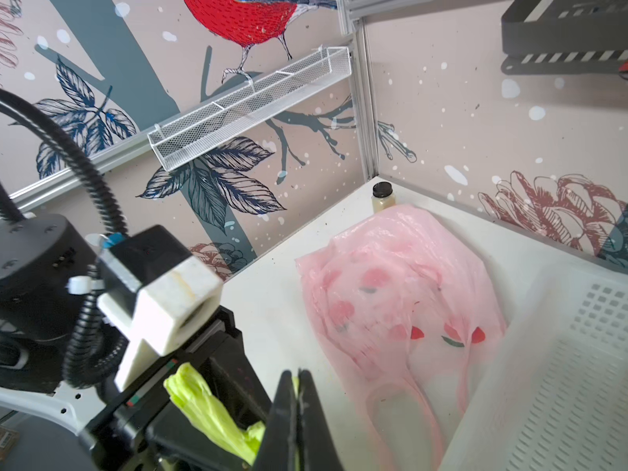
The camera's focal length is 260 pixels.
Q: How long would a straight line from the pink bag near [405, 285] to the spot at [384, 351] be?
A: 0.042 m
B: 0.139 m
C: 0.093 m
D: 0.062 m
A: B
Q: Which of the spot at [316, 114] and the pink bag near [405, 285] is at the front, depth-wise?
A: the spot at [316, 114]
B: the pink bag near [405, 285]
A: B
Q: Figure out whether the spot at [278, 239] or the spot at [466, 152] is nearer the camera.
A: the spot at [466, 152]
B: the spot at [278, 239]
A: A
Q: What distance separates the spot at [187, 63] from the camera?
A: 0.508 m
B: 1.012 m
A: A
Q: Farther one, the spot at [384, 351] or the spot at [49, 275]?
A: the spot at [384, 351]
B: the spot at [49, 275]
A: A
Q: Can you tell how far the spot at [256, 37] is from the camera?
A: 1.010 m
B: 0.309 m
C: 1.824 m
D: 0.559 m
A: D
